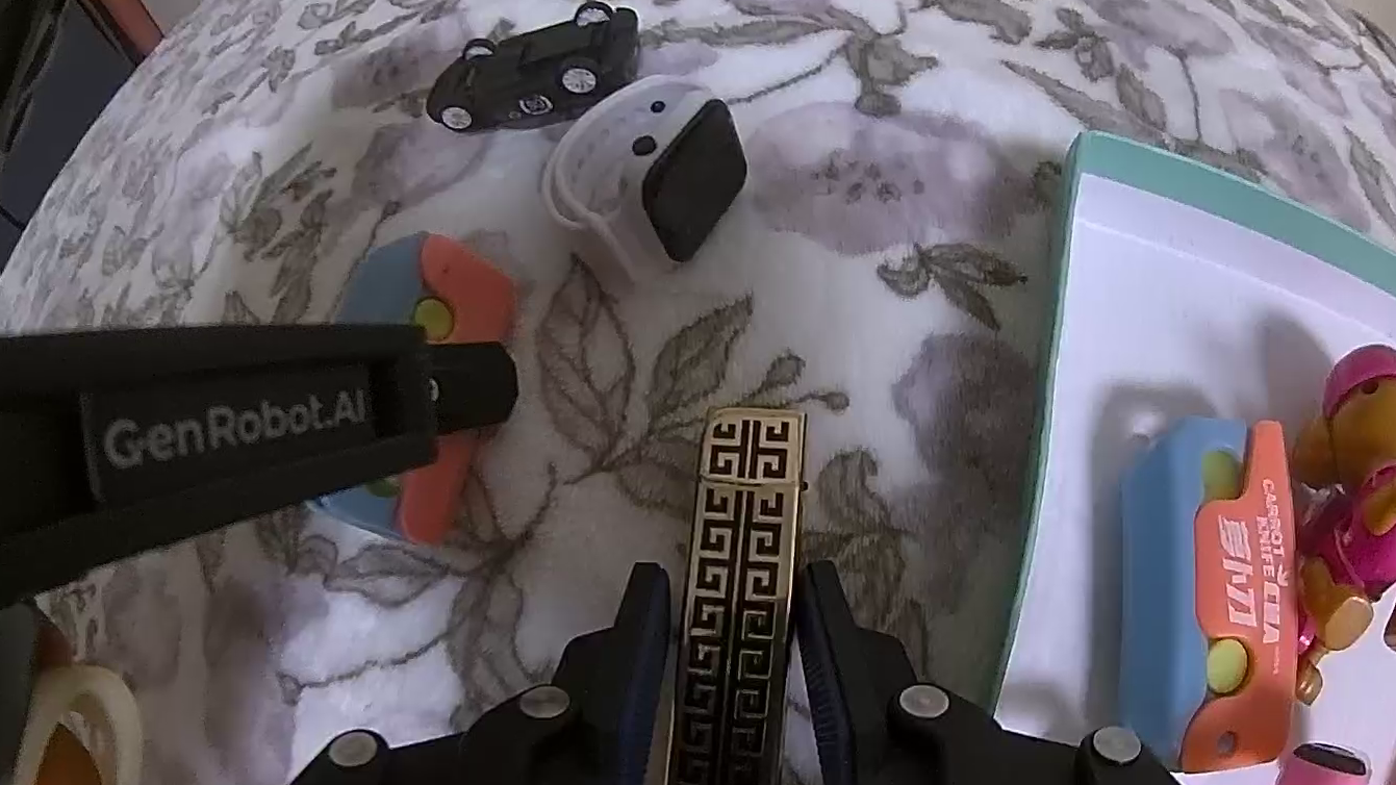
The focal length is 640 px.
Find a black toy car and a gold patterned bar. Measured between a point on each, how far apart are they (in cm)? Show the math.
Black toy car: pixel (536, 77), depth ≈ 16.5 cm
Gold patterned bar: pixel (744, 533), depth ≈ 11.4 cm
Offset in the image plane ≈ 13.5 cm
Depth offset = 16.5 - 11.4 = 5.1 cm
Distance = sqrt(offset in the image plane^2 + depth offset^2) = sqrt(13.5^2 + 5.1^2) = 14.4 cm
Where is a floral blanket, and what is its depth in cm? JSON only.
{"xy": [912, 25], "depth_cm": 18.1}
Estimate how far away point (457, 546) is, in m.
0.14
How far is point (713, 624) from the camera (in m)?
0.11
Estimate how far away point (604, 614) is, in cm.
12.7
